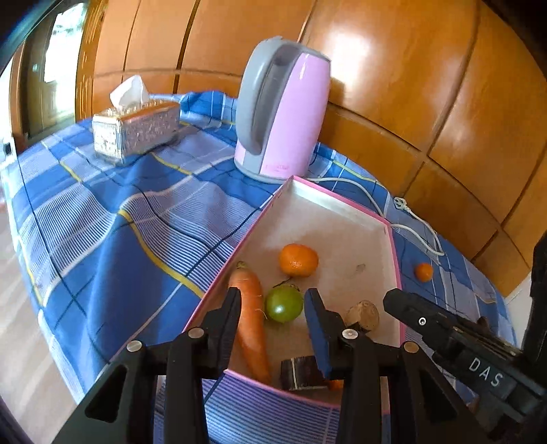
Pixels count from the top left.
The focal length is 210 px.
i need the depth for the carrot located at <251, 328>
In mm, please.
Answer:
The camera is 147 mm from the carrot located at <251, 328>.
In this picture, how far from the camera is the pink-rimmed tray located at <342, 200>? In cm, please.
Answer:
Estimated at 33.0 cm.
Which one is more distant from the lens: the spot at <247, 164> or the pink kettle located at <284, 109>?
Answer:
It would be the spot at <247, 164>.
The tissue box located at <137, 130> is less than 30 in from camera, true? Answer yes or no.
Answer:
yes
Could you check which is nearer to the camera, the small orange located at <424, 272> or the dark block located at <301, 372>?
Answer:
It looks like the dark block is nearer.
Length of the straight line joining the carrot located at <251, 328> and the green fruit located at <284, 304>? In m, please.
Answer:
Straight line: 0.034 m.
